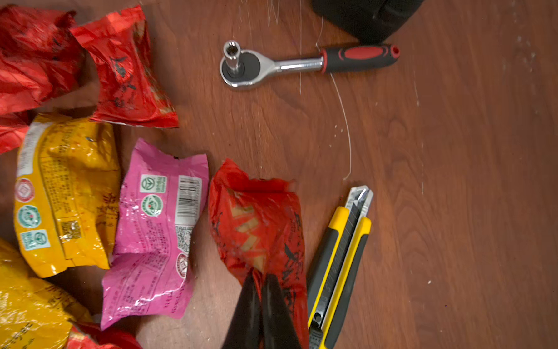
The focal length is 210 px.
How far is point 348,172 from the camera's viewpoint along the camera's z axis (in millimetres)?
189

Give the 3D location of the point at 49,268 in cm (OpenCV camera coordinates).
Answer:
(-15.9, 6.1, 13.4)

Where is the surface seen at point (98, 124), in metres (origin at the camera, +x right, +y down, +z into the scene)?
(-0.132, -0.034, 0.143)

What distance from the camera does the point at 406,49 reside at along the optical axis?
20.4cm

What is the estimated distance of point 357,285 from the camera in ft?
0.614

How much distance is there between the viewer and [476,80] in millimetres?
217

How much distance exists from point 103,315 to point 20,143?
0.135 meters

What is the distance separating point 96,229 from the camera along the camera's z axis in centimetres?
13.0

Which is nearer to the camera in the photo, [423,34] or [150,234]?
[150,234]

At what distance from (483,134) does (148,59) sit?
0.313 metres

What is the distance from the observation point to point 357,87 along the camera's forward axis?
7.55 inches

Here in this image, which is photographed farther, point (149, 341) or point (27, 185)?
point (149, 341)

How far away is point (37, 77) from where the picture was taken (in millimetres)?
125

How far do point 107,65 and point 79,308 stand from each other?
0.177 meters

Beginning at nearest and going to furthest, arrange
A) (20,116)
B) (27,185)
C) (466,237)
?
(27,185) < (20,116) < (466,237)

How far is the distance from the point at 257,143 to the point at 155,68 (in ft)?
0.342

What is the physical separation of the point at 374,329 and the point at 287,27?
253 mm

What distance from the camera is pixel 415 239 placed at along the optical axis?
0.651ft

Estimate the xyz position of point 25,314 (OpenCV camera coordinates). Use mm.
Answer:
(-171, 88, 130)

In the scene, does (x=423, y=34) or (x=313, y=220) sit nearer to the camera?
(x=313, y=220)

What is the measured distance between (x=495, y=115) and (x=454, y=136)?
0.048 metres

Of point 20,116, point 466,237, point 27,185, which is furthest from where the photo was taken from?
point 466,237

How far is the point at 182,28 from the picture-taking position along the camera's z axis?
0.561 feet
